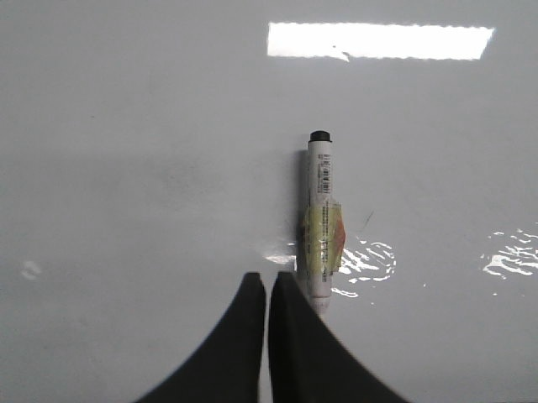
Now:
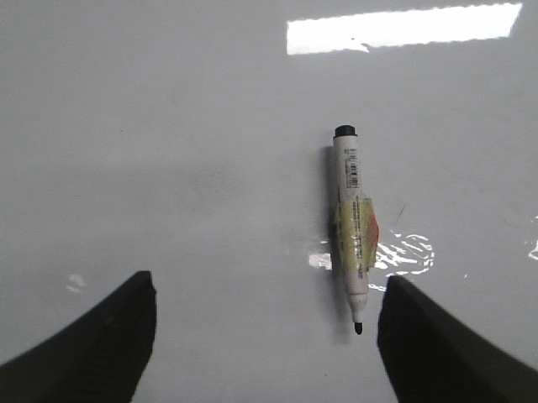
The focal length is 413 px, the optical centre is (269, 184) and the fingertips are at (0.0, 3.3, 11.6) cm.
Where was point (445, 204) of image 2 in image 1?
[410, 215]
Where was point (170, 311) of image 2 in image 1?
[129, 305]
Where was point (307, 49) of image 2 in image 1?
[288, 52]
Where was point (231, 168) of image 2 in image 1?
[204, 164]
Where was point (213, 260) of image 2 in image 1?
[178, 256]
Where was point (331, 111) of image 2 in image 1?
[307, 116]
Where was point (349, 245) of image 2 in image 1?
[315, 248]
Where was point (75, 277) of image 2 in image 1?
[30, 264]
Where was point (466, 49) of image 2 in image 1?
[442, 68]
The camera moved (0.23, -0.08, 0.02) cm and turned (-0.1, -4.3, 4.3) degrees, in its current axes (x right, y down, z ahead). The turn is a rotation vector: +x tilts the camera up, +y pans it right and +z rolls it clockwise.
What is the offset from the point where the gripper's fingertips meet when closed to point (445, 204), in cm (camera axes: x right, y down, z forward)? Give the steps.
Same point in image 1: (410, 215)
Lens distortion: small
Without the rotation = (410, 215) rotated by (0.1, 4.3, -4.3) degrees = (448, 203)
Parallax in x = 448 - 445 = 3 px, too small to triangulate
Depth by eye ≈ 28.9 cm
Right of the camera = (x - centre x) × depth / focal length = (445 - 269) × 28.9 / 413 = 12.3 cm
Down from the camera = (y - centre y) × depth / focal length = (204 - 184) × 28.9 / 413 = 1.4 cm
Offset = (right, down, depth) - fingertips = (12.3, 1.4, 28.9) - (0.0, 3.3, 11.6) = (12.3, -1.9, 17.3) cm
Would closing now pinch that exact spot? no
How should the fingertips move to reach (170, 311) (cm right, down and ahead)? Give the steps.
Same point in image 1: (129, 305)
Lens distortion: small
Without the rotation = (129, 305) rotated by (0.1, 4.3, -4.3) degrees = (172, 310)
Parallax in x = 172 - 170 = 2 px, too small to triangulate
Depth by eye ≈ 27.6 cm
Right of the camera = (x - centre x) × depth / focal length = (170 - 269) × 27.6 / 413 = -6.6 cm
Down from the camera = (y - centre y) × depth / focal length = (311 - 184) × 27.6 / 413 = 8.5 cm
Offset = (right, down, depth) - fingertips = (-6.6, 8.5, 27.6) - (0.0, 3.3, 11.6) = (-6.6, 5.2, 16.0) cm
Would closing now pinch that exact spot? no
